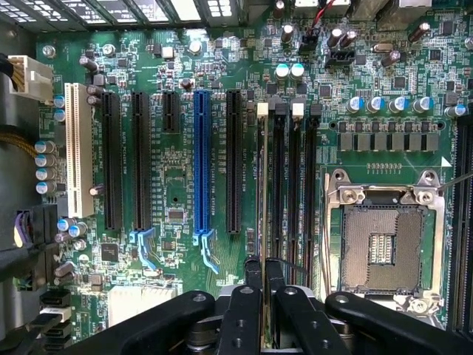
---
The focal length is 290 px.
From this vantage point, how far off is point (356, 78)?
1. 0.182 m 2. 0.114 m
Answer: 1
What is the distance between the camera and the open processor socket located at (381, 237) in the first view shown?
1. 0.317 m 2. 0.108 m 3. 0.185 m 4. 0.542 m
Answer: 3
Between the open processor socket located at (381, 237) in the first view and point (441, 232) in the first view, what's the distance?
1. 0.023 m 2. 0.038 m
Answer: 2
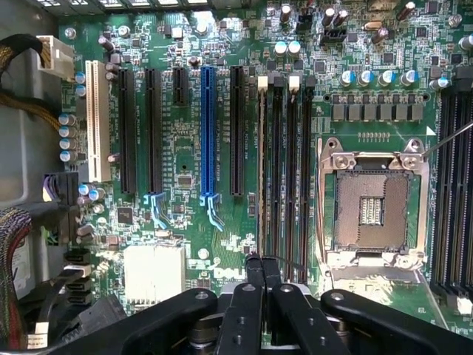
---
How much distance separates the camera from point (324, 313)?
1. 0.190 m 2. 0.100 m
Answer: 2
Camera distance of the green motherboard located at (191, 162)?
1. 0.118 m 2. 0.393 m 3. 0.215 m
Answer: 3
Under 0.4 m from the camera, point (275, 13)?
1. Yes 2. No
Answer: 1
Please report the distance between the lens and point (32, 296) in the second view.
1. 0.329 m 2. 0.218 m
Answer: 2
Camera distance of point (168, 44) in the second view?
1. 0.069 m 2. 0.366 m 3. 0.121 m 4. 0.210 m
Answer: 4
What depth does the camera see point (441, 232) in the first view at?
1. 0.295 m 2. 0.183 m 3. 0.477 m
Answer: 2
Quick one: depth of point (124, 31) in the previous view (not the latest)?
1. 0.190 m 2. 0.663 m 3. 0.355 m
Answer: 1
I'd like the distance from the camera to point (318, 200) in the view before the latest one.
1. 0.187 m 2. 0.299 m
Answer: 1
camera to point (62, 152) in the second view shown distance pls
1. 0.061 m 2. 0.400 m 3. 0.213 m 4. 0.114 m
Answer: 3
